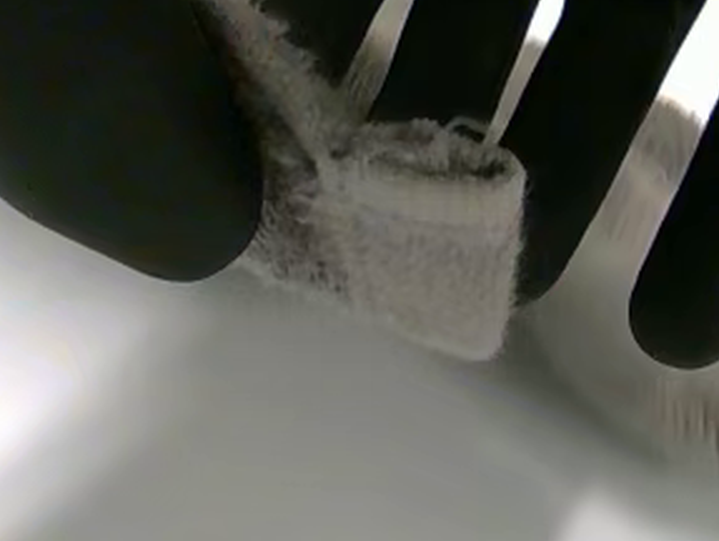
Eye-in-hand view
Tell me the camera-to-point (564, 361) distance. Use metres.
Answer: That's 0.226 metres.
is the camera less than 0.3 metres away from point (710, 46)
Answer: No.
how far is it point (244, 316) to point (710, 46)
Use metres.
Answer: It's about 0.306 metres.
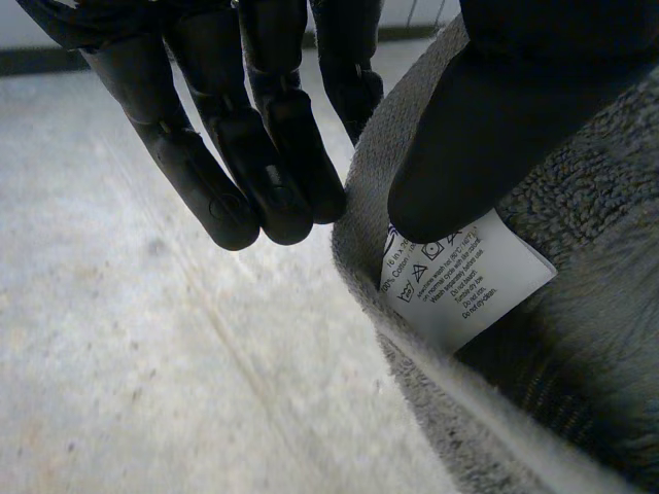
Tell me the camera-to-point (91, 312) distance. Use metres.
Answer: That's 0.705 metres.
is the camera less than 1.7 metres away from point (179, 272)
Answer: Yes.
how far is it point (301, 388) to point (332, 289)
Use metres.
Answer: It's about 0.224 metres.
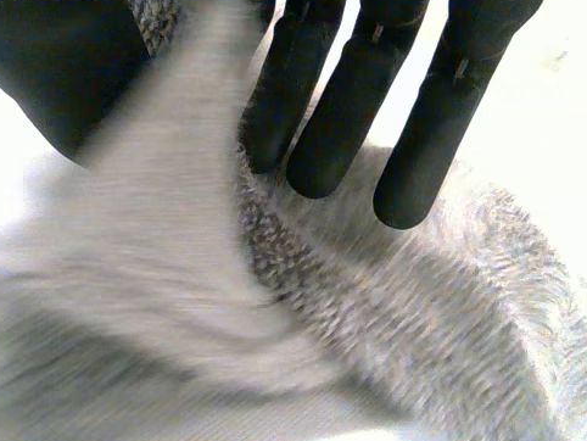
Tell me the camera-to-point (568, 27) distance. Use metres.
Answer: That's 0.480 metres.
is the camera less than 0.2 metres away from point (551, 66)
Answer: No.
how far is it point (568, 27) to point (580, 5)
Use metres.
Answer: It's about 0.020 metres.
